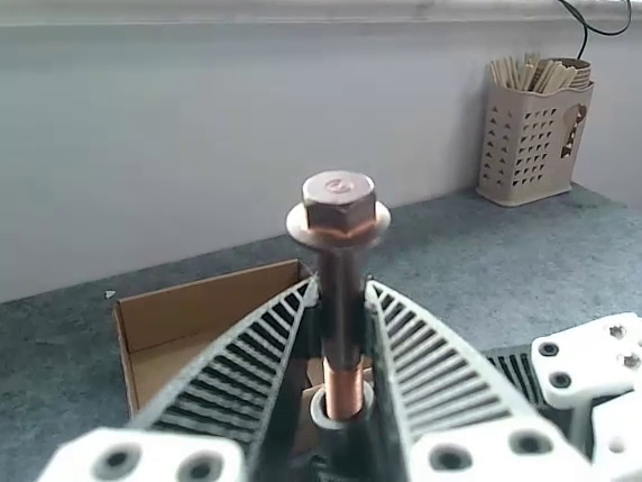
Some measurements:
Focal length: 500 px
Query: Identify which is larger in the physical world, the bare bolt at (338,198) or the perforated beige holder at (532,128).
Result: perforated beige holder
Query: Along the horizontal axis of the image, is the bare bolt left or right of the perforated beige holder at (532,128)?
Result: left
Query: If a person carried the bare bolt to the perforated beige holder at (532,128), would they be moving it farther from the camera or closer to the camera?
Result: farther
